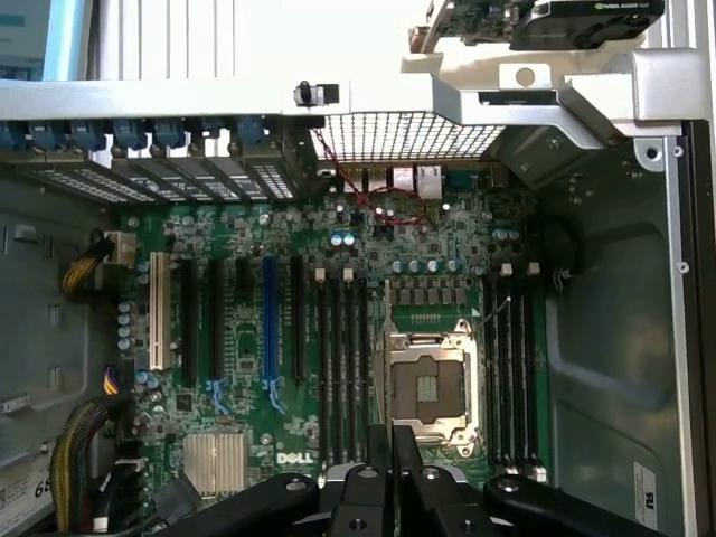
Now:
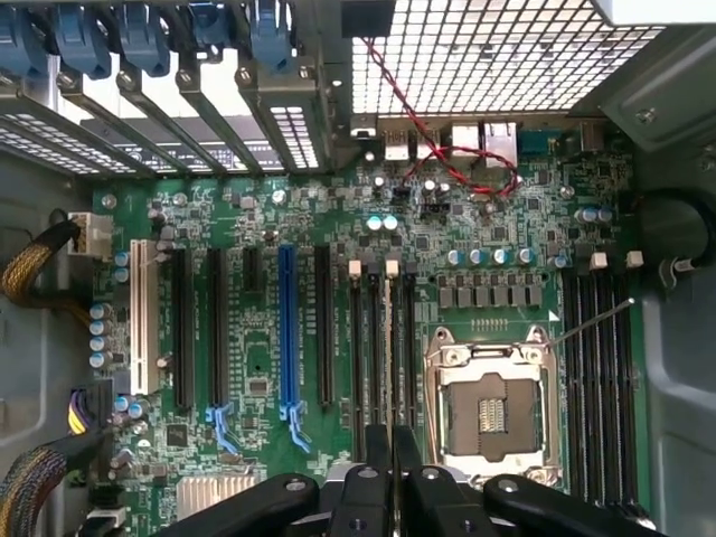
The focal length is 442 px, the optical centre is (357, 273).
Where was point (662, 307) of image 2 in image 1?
[558, 305]
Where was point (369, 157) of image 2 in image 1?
[332, 189]
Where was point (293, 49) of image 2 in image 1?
[266, 130]
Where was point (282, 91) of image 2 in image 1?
[259, 157]
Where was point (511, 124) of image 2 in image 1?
[437, 167]
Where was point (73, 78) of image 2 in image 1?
[121, 149]
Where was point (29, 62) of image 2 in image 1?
[96, 141]
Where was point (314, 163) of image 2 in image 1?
[290, 195]
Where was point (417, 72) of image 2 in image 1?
[357, 137]
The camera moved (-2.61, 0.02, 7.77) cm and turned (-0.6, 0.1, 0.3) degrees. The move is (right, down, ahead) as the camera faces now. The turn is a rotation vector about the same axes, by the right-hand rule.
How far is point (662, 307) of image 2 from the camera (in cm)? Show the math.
Match in image 1: (558, 305)
Lens distortion: small
Without the rotation = (558, 305) rotated by (0.6, -0.1, -0.3) degrees = (557, 299)
Shift in x = 557 − 662 = -105 px
Pixels from centre = 557 − 357 = 200 px
Depth = (focal length × move right − pixels from centre × move ahead) / shift = (442 × (-2.61) − 200 × 7.77) / (-105) = (-1153.62 − 1554) / (-105) = -2707.62 / (-105) = 25.8 cm
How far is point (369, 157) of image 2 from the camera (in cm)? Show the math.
Match in image 1: (332, 189)
Lens distortion: small
Without the rotation = (332, 189) rotated by (0.6, -0.1, -0.3) degrees = (331, 184)
Shift in x = 331 − 369 = -38 px
Pixels from centre = 331 − 357 = -26 px
Depth = (focal length × move right − pixels from centre × move ahead) / shift = (442 × (-2.61) − (-26) × 7.77) / (-38) = (-1153.62 − (-202.02)) / (-38) = -951.6 / (-38) = 25.0 cm
